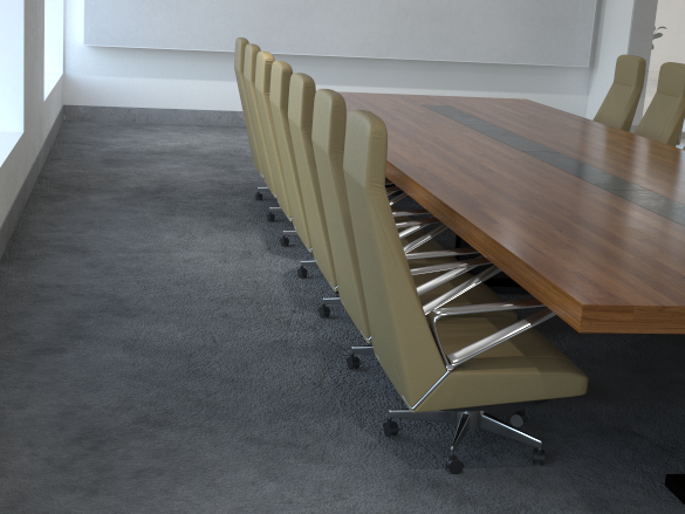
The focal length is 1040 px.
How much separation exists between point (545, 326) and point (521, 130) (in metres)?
2.12

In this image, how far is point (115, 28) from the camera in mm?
12616

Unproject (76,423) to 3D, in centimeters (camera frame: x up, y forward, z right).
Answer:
(-72, 442, -114)

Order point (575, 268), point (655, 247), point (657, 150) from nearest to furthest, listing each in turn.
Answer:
point (575, 268) → point (655, 247) → point (657, 150)

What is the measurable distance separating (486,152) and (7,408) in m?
3.50

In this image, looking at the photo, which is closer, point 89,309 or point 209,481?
point 209,481

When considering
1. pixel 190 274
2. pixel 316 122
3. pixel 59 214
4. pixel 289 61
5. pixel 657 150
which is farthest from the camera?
pixel 289 61

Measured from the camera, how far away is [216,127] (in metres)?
13.3

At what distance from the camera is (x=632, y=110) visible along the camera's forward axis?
9.26m

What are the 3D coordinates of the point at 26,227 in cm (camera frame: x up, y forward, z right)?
(22, 758, -236)

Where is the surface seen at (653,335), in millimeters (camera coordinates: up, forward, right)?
(-451, 6230, 1798)

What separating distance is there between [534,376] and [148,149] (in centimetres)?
783

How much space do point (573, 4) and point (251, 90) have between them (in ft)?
23.8

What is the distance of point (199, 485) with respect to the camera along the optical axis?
13.1 ft

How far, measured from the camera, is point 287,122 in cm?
626

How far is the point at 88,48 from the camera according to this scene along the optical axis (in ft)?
42.0

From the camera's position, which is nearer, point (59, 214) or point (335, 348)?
point (335, 348)

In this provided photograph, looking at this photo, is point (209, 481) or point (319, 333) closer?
point (209, 481)

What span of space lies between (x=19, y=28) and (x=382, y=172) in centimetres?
496

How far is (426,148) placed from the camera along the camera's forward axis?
6.72m

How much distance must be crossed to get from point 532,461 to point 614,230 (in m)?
1.10

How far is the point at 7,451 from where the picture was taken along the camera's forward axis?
4.11m

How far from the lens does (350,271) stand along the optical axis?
4854 millimetres
